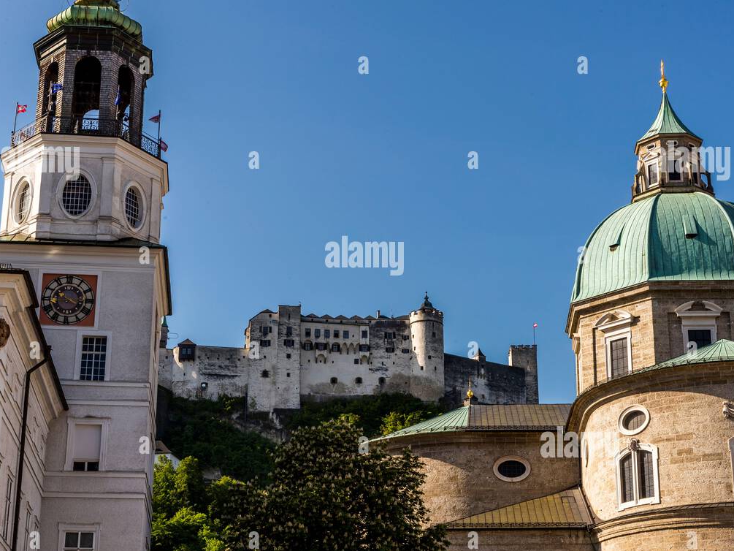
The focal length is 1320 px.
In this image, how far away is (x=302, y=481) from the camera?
38869mm

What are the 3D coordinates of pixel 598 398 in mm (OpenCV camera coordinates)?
(7973, 4238, 45378)

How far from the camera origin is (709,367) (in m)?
41.9

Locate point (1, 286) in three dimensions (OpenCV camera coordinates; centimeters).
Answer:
(-866, 27, 3119)

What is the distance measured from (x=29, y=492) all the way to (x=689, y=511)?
19.9 metres

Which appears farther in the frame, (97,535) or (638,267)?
(638,267)

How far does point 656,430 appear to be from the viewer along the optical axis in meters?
42.6

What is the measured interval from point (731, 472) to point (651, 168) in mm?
19471

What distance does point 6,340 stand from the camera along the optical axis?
31218 mm

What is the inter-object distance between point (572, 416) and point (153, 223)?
17.2 m

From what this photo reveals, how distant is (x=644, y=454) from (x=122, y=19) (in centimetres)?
2342

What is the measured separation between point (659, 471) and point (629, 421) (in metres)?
2.33

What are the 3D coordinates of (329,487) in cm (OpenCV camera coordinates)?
(-108, 613, 3815)

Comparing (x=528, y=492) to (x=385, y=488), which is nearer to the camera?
(x=385, y=488)

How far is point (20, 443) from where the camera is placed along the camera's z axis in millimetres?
34124

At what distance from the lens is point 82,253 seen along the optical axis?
42.1 metres

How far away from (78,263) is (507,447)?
18433 millimetres

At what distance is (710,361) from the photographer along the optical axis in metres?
41.8

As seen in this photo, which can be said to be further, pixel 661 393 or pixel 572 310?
pixel 572 310

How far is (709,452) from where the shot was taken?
41.3 m

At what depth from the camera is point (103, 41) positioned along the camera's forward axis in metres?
45.8
